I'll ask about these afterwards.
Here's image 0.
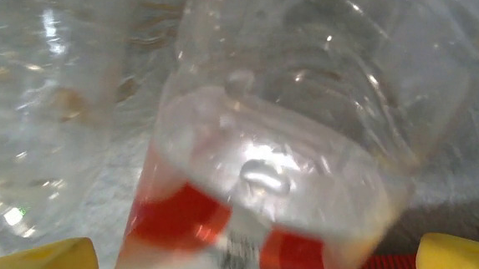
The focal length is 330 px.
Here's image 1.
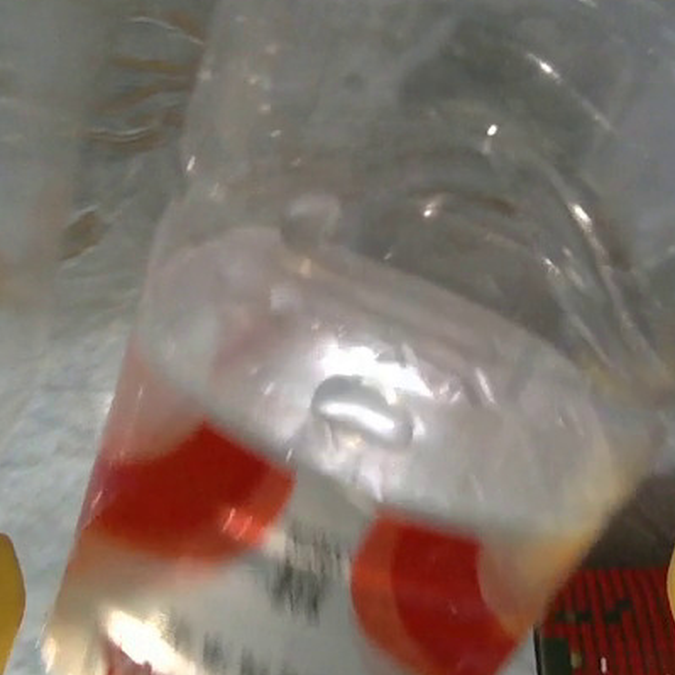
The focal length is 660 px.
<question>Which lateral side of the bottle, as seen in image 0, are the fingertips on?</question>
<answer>Left.</answer>
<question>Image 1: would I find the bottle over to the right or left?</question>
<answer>Right.</answer>
